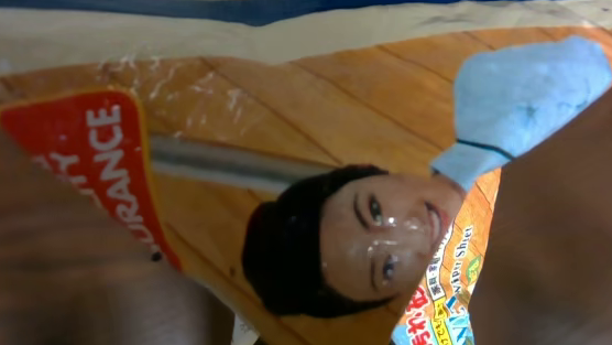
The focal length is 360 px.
Find the depth of the spot at (130, 293). Answer: About 0.18m
Find the depth of the spot at (604, 333). Answer: About 0.28m
Find the depth of the spot at (511, 326). Answer: About 0.25m
Find the depth of the spot at (603, 282). Answer: About 0.28m
